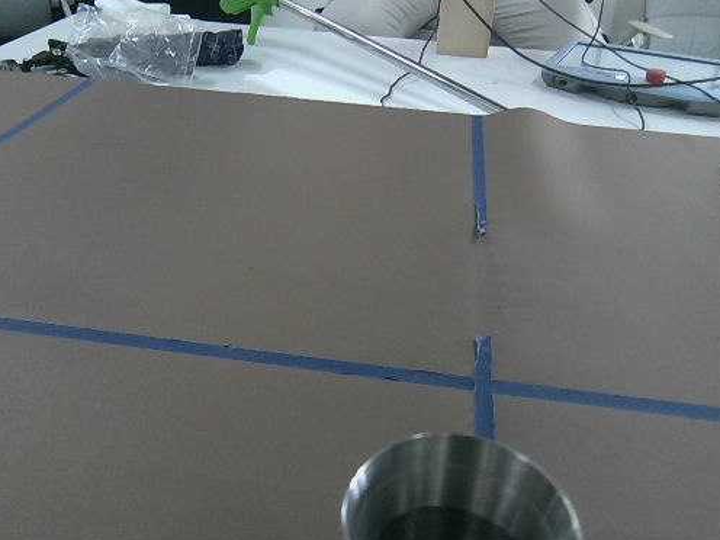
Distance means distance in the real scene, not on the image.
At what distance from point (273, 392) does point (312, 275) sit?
10.8 cm

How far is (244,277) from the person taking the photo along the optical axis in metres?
0.413

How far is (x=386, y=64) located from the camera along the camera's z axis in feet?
3.805

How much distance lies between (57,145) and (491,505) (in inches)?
20.74

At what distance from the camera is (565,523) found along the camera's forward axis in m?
0.137

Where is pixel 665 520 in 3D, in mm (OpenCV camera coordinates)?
(127, 104, 276)

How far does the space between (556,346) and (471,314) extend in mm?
51

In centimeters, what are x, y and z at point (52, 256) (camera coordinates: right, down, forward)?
(-19.3, -0.9, 42.4)

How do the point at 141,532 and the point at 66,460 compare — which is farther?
the point at 66,460

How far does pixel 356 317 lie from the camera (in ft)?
1.265

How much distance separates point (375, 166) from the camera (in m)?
0.560

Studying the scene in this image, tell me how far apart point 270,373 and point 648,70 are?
921 mm

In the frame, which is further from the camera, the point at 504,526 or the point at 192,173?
the point at 192,173

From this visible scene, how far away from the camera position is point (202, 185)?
0.517 meters

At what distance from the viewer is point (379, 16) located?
4.625 ft

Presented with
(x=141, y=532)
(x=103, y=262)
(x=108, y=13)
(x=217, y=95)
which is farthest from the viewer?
(x=108, y=13)

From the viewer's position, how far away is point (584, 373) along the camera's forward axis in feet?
1.158

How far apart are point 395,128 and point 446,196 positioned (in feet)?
0.463

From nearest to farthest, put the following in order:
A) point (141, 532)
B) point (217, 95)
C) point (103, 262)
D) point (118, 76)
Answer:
point (141, 532) → point (103, 262) → point (217, 95) → point (118, 76)

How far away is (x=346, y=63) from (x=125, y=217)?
76.7 cm

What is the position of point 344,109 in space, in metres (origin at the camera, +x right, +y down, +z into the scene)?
(-0.015, -0.157, 0.669)

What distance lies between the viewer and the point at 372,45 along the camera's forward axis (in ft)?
3.416

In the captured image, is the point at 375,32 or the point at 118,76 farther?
the point at 375,32
